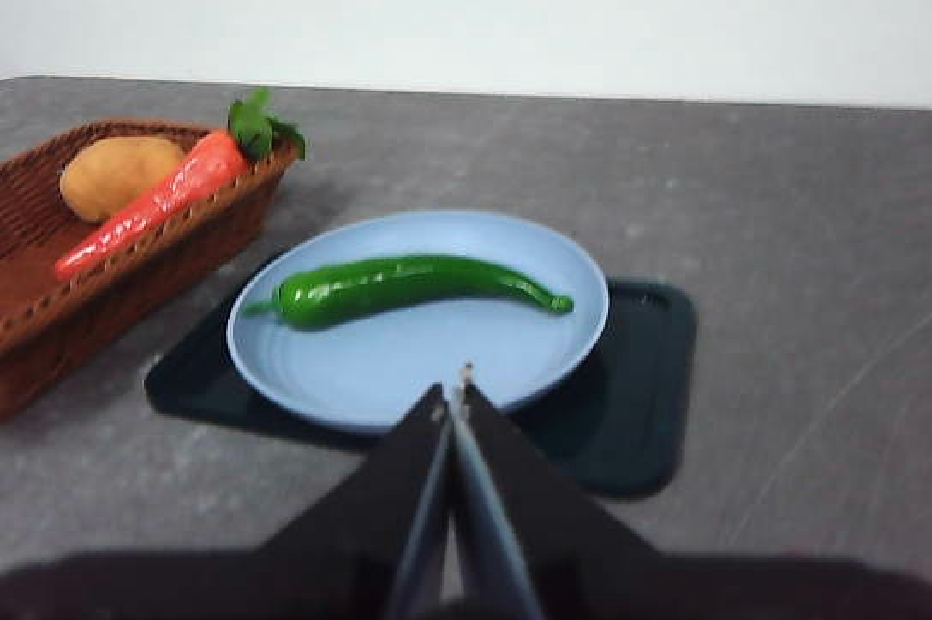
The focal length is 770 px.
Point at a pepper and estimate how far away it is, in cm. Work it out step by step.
Position in the image: (329, 295)
Edges: (272, 297), (535, 280)
Size in the image = √((535 - 272)² + (297 - 280)²) = 264 px
Physical size ≈ 14.5 cm
Depth = focal length · physical size / size in the image = 770 · 14.5 / 264 = 42.3 cm
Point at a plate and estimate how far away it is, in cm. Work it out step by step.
Position in the image: (353, 375)
Edges: (228, 350), (605, 286)
Size in the image = √((605 - 228)² + (350 - 286)²) = 382 px
Physical size ≈ 19.6 cm
Depth = focal length · physical size / size in the image = 770 · 19.6 / 382 = 39.5 cm
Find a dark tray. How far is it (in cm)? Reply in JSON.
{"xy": [607, 427], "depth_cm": 35.4}
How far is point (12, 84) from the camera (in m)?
0.969
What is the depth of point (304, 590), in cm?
5.4
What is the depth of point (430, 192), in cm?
60.1
